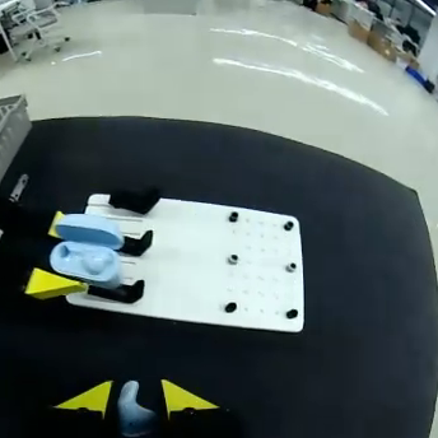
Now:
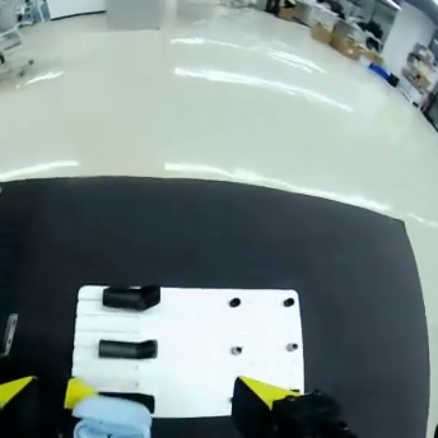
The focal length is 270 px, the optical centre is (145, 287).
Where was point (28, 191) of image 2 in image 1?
[56, 127]
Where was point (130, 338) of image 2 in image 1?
[131, 236]
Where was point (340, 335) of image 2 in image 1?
[343, 270]
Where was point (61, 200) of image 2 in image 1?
[84, 132]
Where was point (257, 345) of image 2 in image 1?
[254, 260]
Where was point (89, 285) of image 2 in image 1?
[99, 194]
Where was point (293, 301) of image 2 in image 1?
[293, 225]
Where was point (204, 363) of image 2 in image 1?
[199, 267]
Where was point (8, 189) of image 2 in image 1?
[38, 125]
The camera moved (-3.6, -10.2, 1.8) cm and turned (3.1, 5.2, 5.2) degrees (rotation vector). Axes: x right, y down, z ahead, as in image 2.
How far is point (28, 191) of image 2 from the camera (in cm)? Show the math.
Match in image 1: (56, 127)
Lens distortion: too large to triangulate
Depth ≈ 40.4 cm
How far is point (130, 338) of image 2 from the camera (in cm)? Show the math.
Match in image 1: (131, 236)
Lens distortion: small
Corrected for the turn = (131, 236) rotated by (-3.1, -5.2, -5.2) degrees = (103, 253)
Disparity in y = 253 - 338 = -85 px
Pixels from centre = 253 - 287 = -34 px
Depth = (focal length · move down - pixels from centre · move ahead) / disparity = (270 · (-10.2) - (-34) · 1.8) / (-85) = (-2754 - (-61.2)) / (-85) = -2692.8 / (-85) = 31.7 cm
